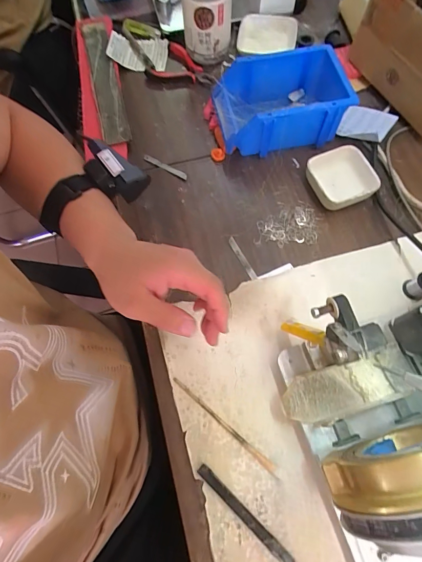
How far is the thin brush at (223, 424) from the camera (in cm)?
39.7
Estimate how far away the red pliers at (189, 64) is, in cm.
58.7
